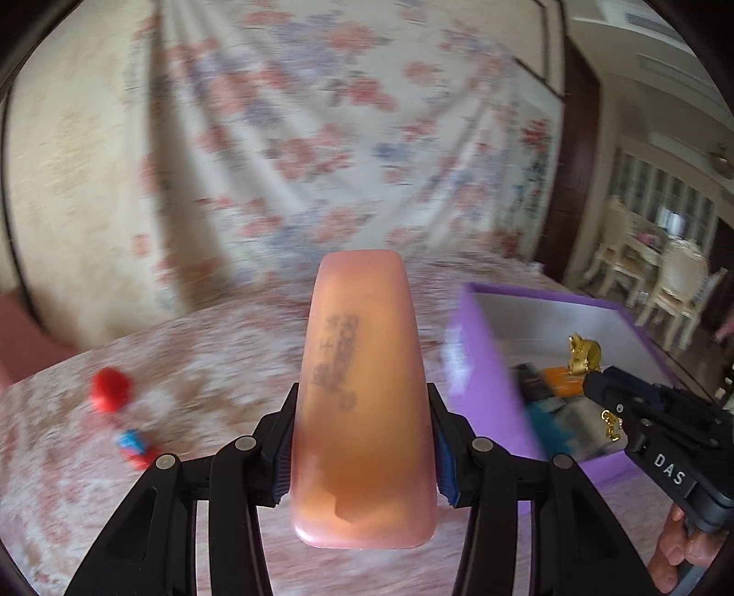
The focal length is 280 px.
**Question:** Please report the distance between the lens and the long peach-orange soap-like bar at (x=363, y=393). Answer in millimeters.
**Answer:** 93 mm

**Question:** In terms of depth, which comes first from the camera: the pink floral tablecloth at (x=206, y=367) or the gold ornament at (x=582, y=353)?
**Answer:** the gold ornament

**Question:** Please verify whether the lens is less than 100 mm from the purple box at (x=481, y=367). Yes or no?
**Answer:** no

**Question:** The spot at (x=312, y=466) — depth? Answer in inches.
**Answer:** 3.1 in

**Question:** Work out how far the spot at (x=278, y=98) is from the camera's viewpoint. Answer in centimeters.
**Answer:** 46.5 cm

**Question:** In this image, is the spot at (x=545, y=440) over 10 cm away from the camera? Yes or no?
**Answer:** yes

